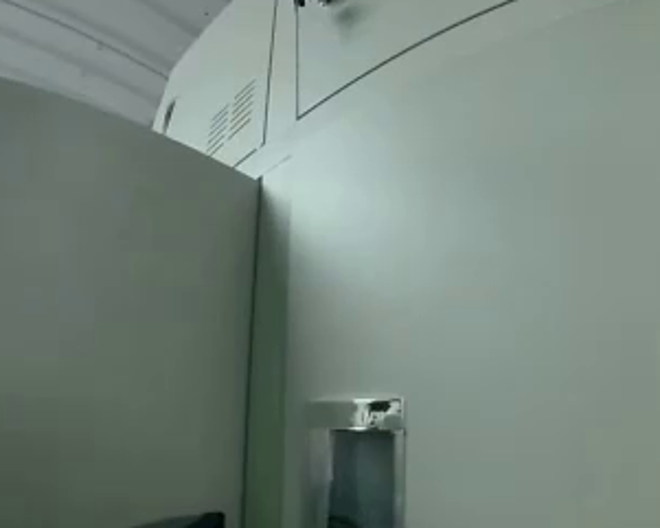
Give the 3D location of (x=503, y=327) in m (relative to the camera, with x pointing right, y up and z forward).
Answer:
(0.055, -0.018, 0.100)

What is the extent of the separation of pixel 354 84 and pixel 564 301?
164 millimetres

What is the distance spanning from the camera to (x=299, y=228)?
17.9 cm

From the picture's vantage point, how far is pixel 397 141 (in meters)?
0.16

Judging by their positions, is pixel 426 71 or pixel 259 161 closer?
pixel 426 71

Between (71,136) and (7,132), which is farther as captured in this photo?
(71,136)

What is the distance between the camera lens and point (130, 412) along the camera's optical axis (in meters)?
0.12

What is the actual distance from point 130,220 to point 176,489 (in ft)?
0.43

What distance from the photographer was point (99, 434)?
101mm

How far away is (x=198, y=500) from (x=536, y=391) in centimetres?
14.6

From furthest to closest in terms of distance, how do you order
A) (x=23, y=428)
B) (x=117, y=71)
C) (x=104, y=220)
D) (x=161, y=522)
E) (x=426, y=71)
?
(x=117, y=71), (x=426, y=71), (x=104, y=220), (x=161, y=522), (x=23, y=428)

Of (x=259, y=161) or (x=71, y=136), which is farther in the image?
(x=259, y=161)

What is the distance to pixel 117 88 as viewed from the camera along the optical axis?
5.309 feet

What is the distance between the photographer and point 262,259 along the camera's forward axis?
0.19 m

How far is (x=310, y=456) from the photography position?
0.12 m

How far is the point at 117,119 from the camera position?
6.36 inches

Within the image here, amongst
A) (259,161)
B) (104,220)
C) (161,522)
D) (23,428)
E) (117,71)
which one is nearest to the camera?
(23,428)

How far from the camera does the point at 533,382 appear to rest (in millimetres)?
88

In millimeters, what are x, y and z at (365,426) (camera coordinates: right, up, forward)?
(14, -58, 112)

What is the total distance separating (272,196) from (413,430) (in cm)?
15.6

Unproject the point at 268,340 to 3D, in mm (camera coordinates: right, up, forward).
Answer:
(-31, -38, 163)

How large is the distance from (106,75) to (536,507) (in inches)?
86.97

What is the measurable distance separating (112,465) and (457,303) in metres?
0.15
